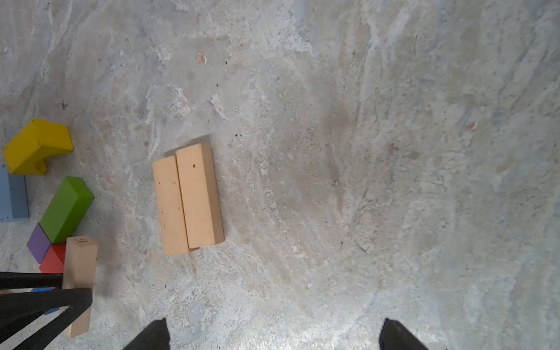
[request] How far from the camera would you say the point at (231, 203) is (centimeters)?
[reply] 19.6 centimeters.
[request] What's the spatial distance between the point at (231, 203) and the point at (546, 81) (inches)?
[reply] 8.1 inches.
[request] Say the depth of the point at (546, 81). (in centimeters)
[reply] 14.4 centimeters.
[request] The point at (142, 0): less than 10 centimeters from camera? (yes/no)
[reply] No.
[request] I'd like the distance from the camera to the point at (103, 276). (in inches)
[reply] 9.2 inches.
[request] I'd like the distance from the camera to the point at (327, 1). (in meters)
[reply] 0.184 meters.
